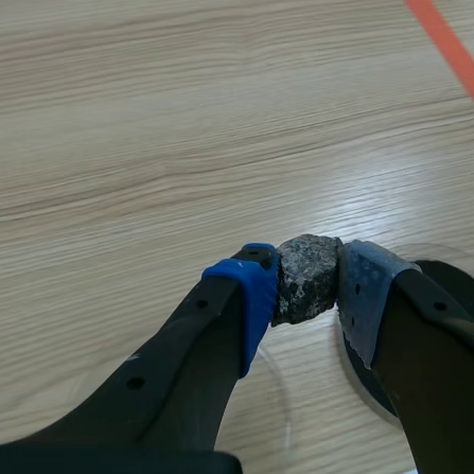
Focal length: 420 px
Is the speckled grey mineral @ (306, 278)'s width bigger than 4 cm?
No
how long is the speckled grey mineral @ (306, 278) actually, not in the image
Approximately 2.8 cm
